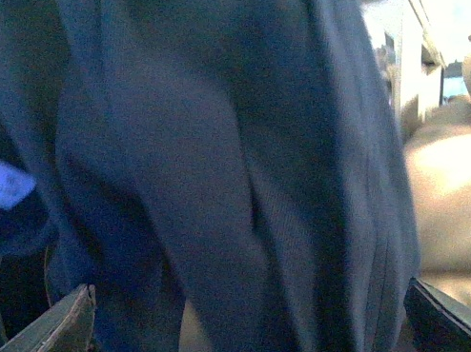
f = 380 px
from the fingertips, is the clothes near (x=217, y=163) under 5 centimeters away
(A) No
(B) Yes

(B) Yes

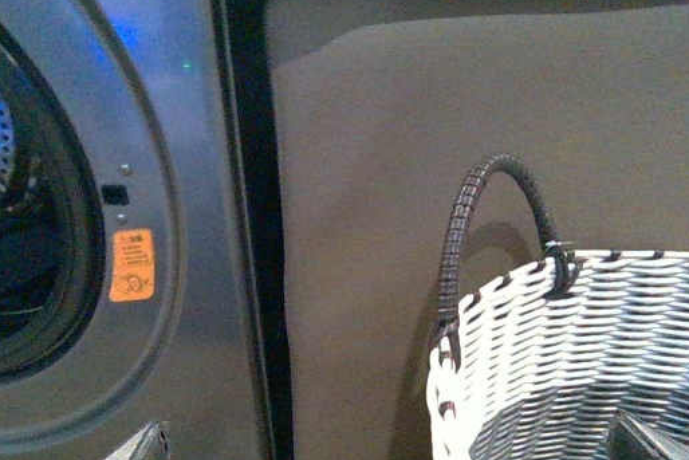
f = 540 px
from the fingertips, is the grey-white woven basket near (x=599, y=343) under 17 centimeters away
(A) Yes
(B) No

(B) No

